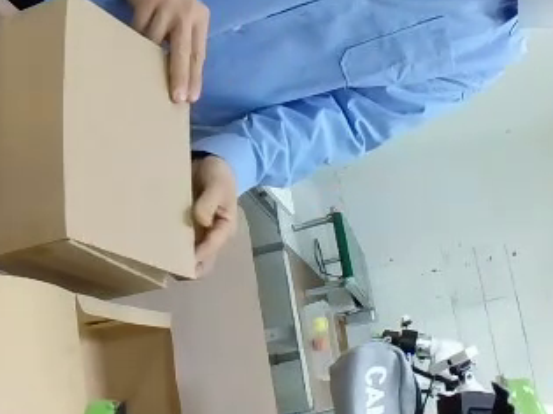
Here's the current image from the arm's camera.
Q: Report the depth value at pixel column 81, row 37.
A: approximately 537 mm
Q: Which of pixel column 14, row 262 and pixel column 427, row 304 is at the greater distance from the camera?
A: pixel column 427, row 304
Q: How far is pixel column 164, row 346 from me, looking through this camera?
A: approximately 613 mm
